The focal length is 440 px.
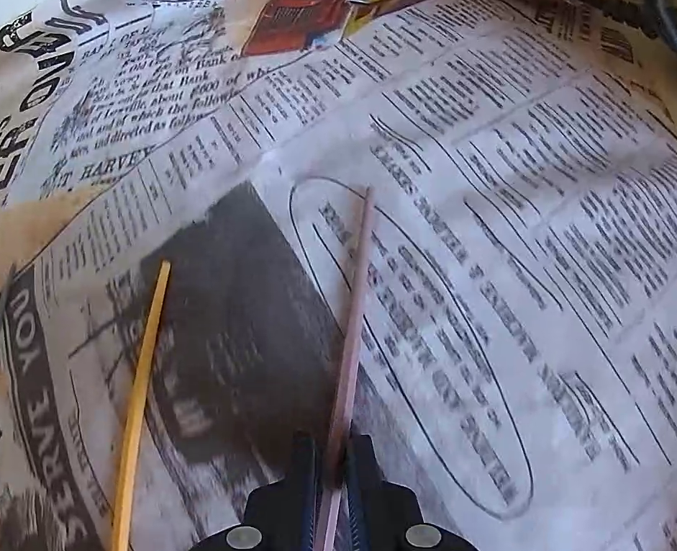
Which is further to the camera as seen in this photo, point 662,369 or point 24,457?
point 24,457

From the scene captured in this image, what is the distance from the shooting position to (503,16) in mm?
192

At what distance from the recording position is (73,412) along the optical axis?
14.1cm

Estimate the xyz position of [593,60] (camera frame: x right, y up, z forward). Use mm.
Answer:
(121, 108, 170)

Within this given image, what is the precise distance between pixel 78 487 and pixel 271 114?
16.8cm

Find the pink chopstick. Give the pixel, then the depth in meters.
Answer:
[352,328], 0.135 meters

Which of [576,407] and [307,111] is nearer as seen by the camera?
[576,407]

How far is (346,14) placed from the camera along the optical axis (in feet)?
0.691

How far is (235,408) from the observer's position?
131mm

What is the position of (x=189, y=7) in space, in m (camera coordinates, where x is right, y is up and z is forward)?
(-0.096, 0.186, 0.250)

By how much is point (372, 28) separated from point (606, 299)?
6.53 inches

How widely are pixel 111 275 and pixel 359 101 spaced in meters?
0.123

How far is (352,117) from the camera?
0.174 metres

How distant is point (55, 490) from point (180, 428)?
0.065 meters

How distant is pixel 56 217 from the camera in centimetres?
19.0

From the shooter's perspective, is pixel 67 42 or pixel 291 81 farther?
pixel 67 42

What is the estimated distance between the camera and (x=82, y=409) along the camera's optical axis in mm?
141

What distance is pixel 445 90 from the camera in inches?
6.83
